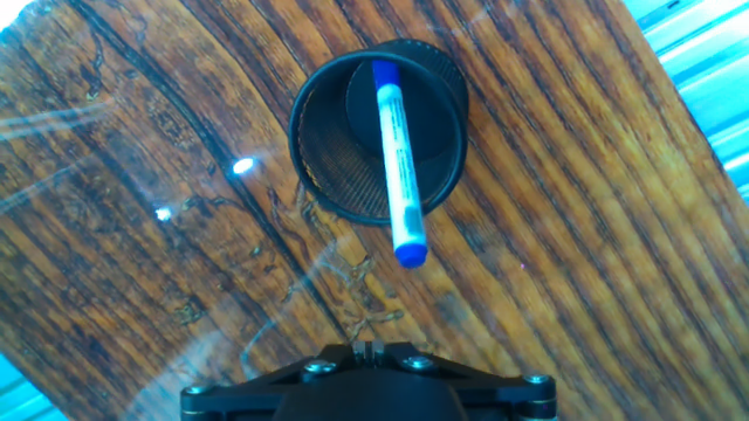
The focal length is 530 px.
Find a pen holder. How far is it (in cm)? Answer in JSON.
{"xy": [334, 126], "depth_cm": 33.0}
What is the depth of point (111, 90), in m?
0.386
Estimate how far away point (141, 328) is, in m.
0.466
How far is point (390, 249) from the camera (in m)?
0.390
